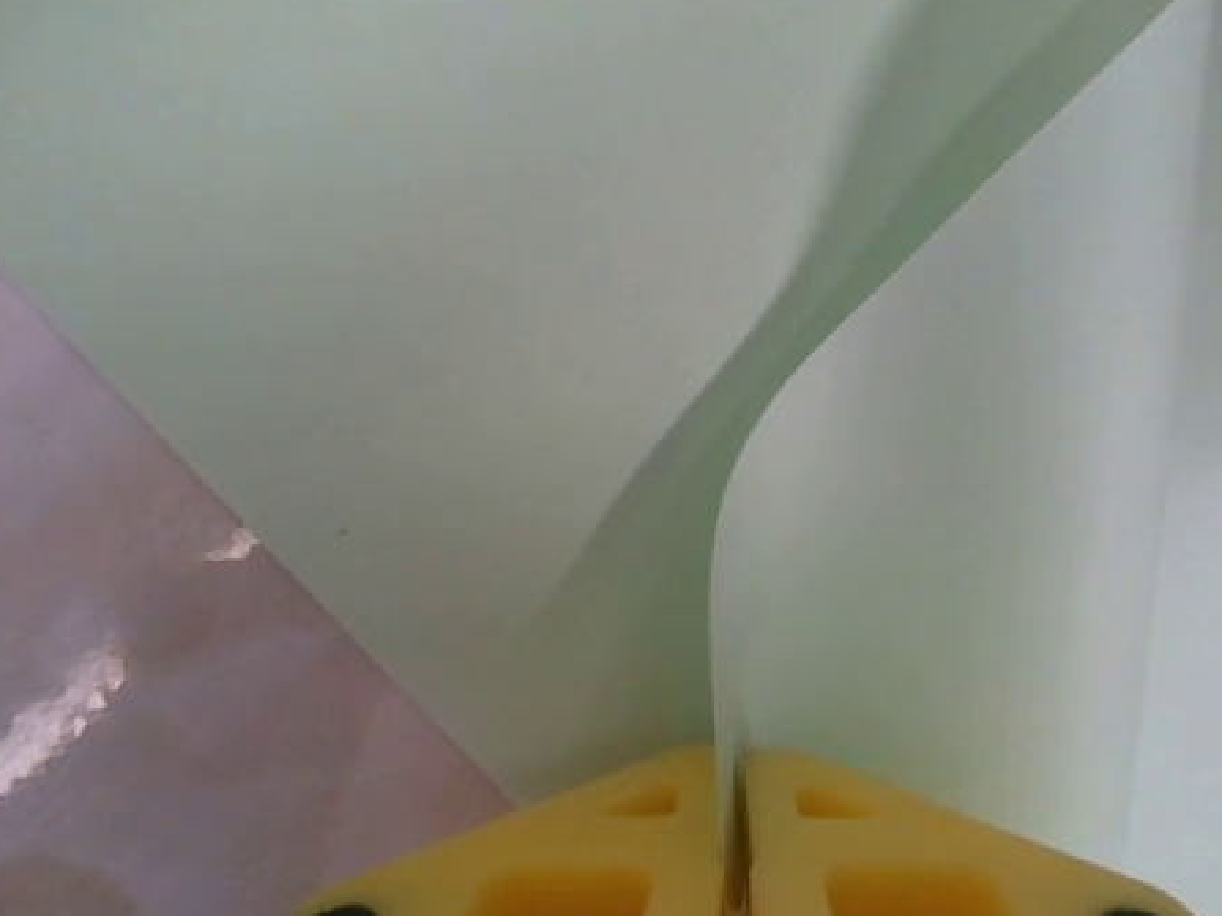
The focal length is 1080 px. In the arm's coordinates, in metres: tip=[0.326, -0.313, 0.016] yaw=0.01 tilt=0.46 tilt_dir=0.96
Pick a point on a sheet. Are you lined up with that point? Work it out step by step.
Sheet: pixel (425, 151)
Spot straight below the gripper: (736, 792)
Gap right in the image ≈ -0.025 m
Gap up in the image ≈ 0.054 m
Image right, in the arm's axes = (cos(yaw), sin(yaw)) = (cos(0.01), sin(0.01)) = (1.000, 0.010)
Image up, in the arm's axes = (-sin(yaw), cos(yaw)) = (-0.010, 1.000)
Move = gap right × image right + gap up × image up = -0.025 × (1.000, 0.010) + 0.054 × (-0.010, 1.000) = (-0.026, 0.054) m
Goal = tip + move = (0.326, -0.313) + (-0.026, 0.054) = (0.300, -0.259) m
Distance to move = √((-0.026)² + 0.054²) = 0.060 m
Lined up (within 0.02 m)? 0.060 ≥ 0.02, so no
